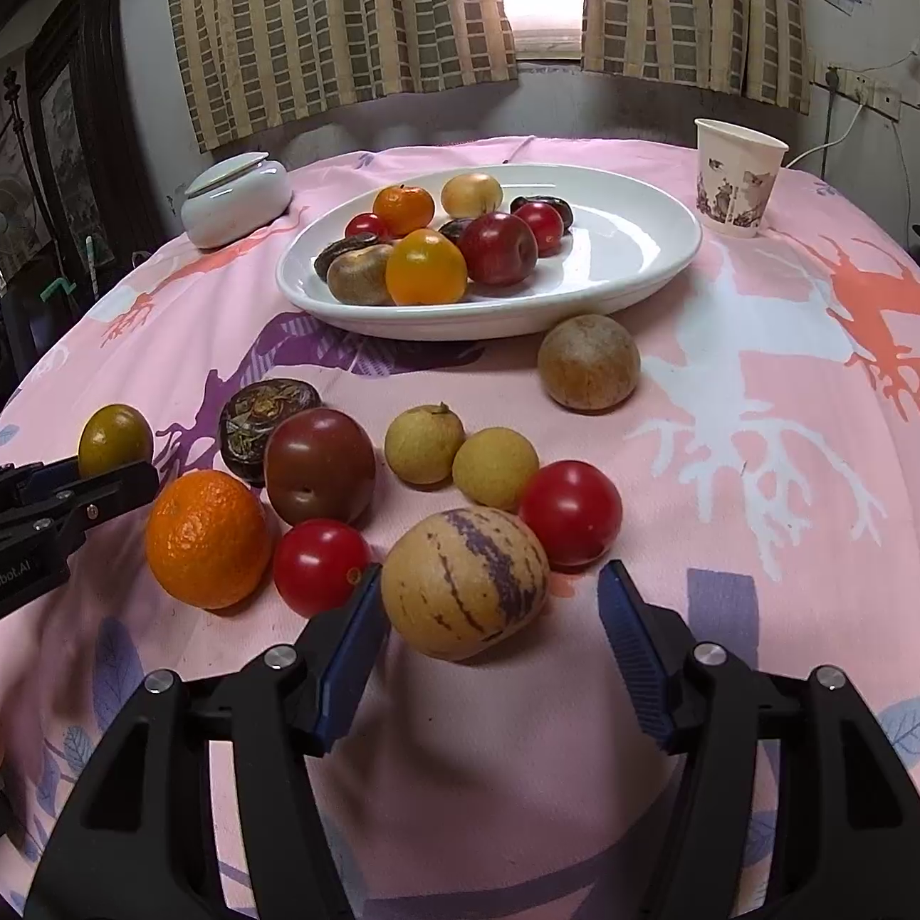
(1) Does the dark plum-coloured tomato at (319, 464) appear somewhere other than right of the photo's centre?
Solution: Yes.
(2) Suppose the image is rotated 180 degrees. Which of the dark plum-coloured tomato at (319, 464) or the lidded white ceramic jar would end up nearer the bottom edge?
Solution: The lidded white ceramic jar.
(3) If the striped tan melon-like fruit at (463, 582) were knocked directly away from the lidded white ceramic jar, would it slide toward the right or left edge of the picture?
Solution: Right.
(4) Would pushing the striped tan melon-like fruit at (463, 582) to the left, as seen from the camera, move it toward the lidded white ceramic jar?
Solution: Yes.
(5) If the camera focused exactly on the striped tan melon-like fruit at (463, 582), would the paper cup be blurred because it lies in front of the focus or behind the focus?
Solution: Behind the focus.
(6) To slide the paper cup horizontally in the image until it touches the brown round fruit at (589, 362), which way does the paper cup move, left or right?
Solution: Left.
